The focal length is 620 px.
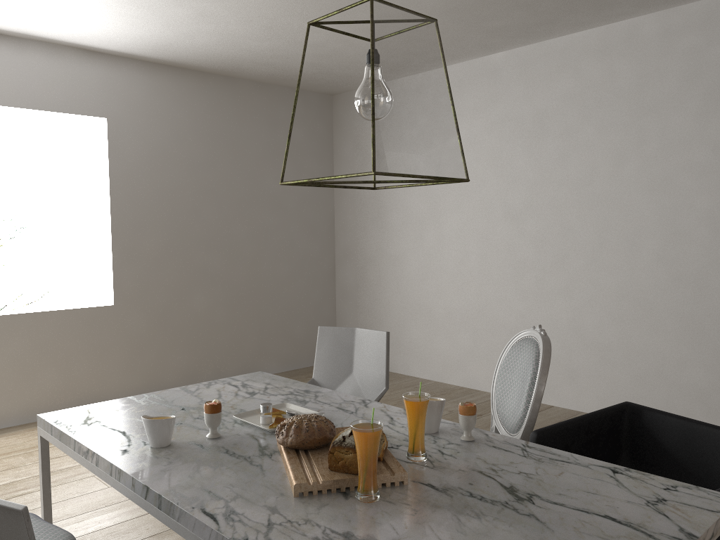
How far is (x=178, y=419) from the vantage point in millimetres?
1945

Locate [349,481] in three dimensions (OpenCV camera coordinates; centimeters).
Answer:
(-2, 47, 138)

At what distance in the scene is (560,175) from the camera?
3.99 m

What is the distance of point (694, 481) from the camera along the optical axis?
1.81 meters

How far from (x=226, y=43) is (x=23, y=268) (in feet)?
6.68

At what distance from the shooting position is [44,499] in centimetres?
202

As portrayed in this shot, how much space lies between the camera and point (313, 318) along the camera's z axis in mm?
5465

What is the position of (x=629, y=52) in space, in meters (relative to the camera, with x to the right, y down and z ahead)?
(1.57, -1.27, 3.63)

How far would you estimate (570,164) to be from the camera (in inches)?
155

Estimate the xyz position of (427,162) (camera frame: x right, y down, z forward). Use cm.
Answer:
(14, -23, 132)

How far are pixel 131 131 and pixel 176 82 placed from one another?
0.52 m

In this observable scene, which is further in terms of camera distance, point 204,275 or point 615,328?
point 204,275

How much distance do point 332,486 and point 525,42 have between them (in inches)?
138

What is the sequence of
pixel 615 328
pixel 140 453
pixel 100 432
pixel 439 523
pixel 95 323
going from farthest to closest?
pixel 95 323, pixel 615 328, pixel 100 432, pixel 140 453, pixel 439 523

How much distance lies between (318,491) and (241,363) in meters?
3.69

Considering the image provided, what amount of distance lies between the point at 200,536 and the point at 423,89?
1.03m

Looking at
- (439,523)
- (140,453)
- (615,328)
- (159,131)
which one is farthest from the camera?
(159,131)

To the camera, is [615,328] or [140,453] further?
[615,328]

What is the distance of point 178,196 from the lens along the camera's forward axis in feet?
14.9

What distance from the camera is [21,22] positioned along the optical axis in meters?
3.54

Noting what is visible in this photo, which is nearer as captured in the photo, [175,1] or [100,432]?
[100,432]

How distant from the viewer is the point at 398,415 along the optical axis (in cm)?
196

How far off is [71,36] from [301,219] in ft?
7.29
